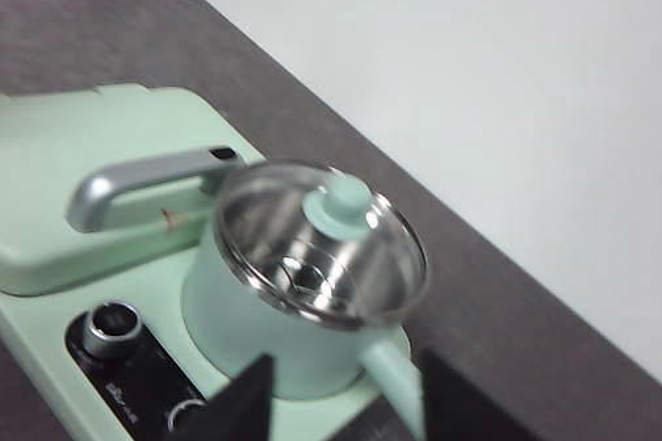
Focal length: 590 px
| lateral correction for the steamer located at (243, 311) | Left. |
| the steamer located at (243, 311) depth | 36.5 cm. |
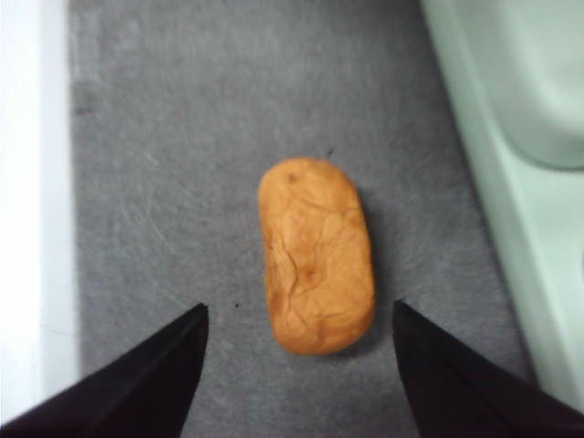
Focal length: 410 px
| the potato depth | 17.4 cm. |
